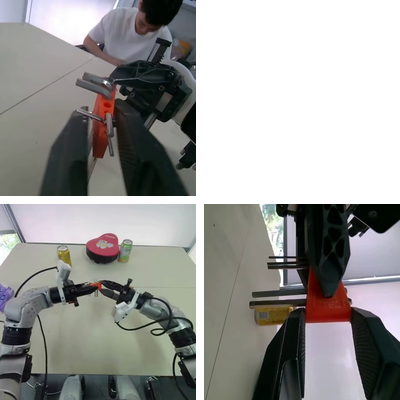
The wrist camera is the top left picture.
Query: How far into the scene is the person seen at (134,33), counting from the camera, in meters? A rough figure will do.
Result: 0.87 m.
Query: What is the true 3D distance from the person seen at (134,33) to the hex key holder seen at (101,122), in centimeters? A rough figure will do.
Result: 88 cm.
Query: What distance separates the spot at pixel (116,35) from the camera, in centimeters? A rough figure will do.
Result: 89 cm.
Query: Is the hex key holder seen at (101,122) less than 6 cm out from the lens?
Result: No.
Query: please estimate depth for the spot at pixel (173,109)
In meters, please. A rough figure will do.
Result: 0.16 m.
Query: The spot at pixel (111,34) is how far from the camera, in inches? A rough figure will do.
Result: 35 in.
